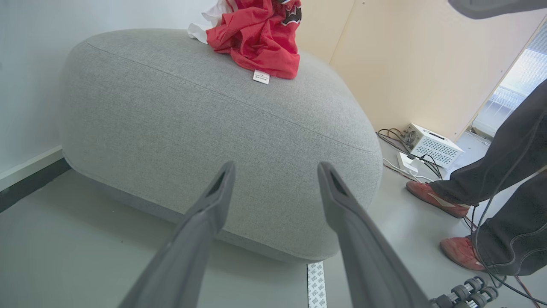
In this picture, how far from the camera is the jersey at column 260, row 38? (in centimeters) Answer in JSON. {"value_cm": 33.2}
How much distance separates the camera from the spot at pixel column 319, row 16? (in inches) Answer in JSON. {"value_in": 45.2}
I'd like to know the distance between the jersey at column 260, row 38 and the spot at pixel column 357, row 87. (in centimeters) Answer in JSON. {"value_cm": 117.0}
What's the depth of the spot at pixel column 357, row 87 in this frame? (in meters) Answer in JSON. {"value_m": 1.322}
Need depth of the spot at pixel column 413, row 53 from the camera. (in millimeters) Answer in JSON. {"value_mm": 1191}
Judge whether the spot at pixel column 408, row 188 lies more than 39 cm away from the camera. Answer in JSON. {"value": true}
